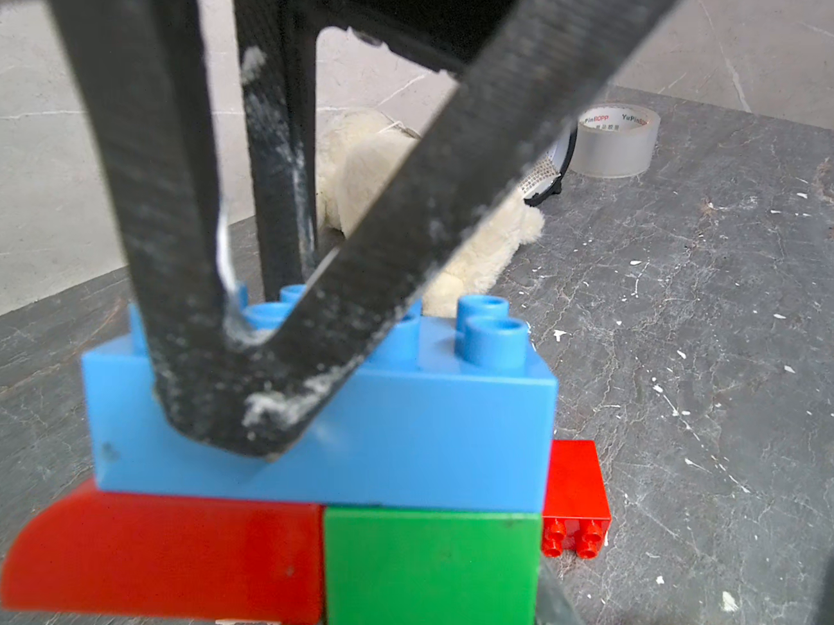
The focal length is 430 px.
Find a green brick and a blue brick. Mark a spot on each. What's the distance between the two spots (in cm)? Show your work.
Green brick: pixel (432, 576), depth ≈ 6.4 cm
Blue brick: pixel (432, 431), depth ≈ 6.0 cm
Difference in the image plane ≈ 2.1 cm
Depth difference = 6.4 - 6.0 = 0.4 cm
Straight-line distance = sqrt(difference in the image plane^2 + depth difference^2) = sqrt(2.1^2 + 0.4^2) = 2.1 cm
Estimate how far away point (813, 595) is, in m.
0.189
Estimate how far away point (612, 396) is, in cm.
27.5
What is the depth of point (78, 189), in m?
0.425
